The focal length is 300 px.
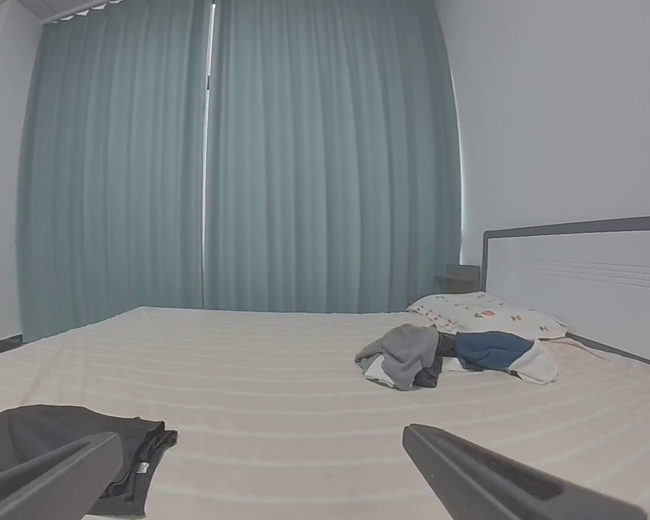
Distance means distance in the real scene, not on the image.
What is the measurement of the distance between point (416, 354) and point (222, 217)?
1.497 metres

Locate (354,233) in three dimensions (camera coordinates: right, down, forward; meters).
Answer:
(0.182, -0.165, 1.921)

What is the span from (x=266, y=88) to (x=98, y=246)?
1581 millimetres

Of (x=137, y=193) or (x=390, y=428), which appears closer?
(x=390, y=428)

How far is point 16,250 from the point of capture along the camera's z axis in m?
1.639

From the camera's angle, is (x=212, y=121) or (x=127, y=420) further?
(x=212, y=121)

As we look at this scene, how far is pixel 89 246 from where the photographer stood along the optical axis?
1730 millimetres

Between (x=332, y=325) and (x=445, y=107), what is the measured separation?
5.544ft

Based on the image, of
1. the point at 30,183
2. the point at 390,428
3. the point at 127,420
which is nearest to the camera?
the point at 127,420

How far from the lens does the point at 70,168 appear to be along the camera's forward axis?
1703 millimetres

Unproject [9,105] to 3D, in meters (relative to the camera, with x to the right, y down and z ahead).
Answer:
(-2.362, -1.312, 1.441)

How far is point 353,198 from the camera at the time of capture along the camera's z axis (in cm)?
191.0

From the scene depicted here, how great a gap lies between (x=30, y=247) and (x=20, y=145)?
2.864 ft

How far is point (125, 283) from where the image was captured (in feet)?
5.803

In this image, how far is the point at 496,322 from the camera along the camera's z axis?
103.0 centimetres

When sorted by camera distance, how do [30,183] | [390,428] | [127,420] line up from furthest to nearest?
[30,183] → [390,428] → [127,420]

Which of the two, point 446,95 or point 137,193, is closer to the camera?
point 137,193

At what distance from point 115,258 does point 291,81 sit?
66.09 inches

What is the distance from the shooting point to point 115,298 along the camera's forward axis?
5.784ft

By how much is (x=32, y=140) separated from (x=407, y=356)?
9.616 ft

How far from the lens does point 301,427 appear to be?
49.2cm

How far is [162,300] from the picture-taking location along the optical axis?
179.5 centimetres

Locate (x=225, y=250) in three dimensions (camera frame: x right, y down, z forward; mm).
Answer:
(-616, -66, 1832)
